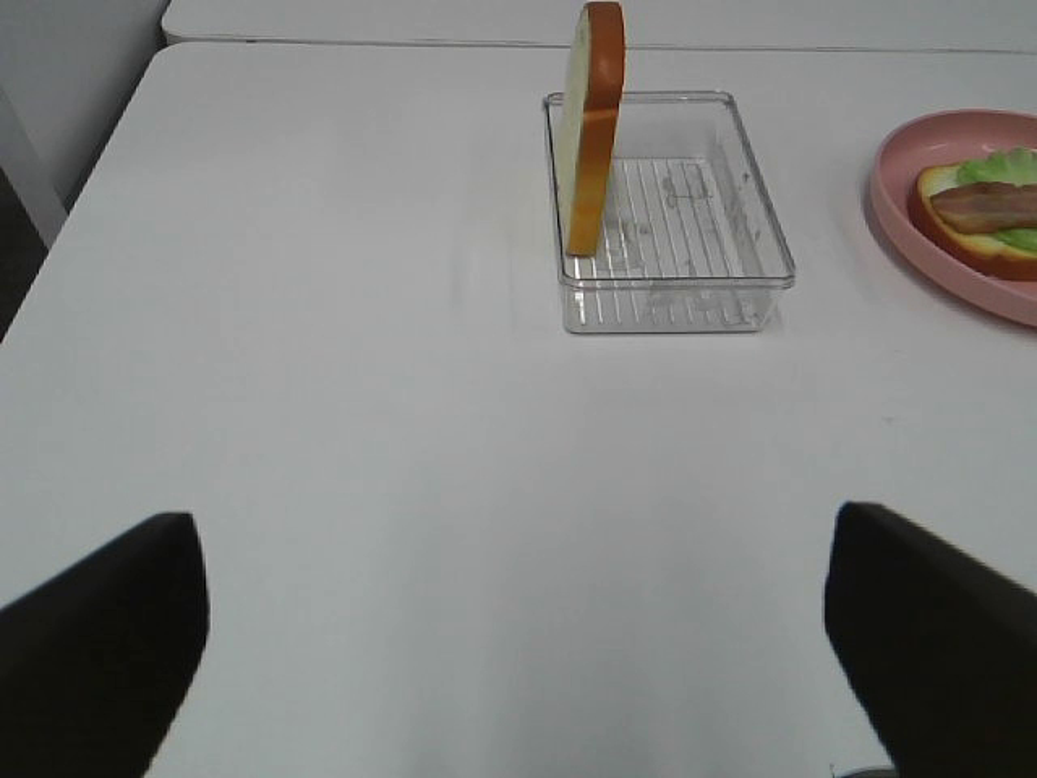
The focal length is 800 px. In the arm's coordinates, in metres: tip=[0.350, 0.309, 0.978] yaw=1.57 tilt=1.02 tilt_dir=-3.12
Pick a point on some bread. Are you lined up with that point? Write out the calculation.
Bread: pixel (585, 136)
Spot straight below the gripper: below the image
Error right in the image: about 0.040 m
Error up in the image: about 0.331 m
Image right, in the arm's axes = (cos(yaw), sin(yaw)) = (cos(1.57), sin(1.57)) = (0.001, 1.000)
Image up, in the arm's axes = (-sin(yaw), cos(yaw)) = (-1.000, 0.001)
Move = error right * image right + error up * image up = 0.040 * (0.001, 1.000) + 0.331 * (-1.000, 0.001) = (-0.331, 0.040) m
New position = tip + move = (0.350, 0.309) + (-0.331, 0.040) = (0.019, 0.349) m
Length of the move = sqrt((-0.331)^2 + 0.040^2) = 0.333 m
Lined up (within 0.02 m)? 0.333 >= 0.02, so no
